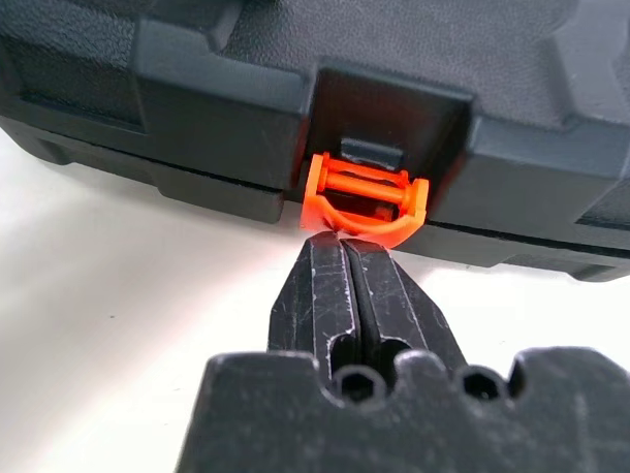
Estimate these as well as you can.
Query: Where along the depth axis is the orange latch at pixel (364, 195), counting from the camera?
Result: From the lens, the orange latch at pixel (364, 195) is about 0.098 meters away.
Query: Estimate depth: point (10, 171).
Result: Point (10, 171) has a depth from the camera of 0.126 meters.
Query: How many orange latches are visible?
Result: There is one orange latch.
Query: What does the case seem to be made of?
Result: It seems to be made of textured hard plastic.
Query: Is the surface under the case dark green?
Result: No, it's white.
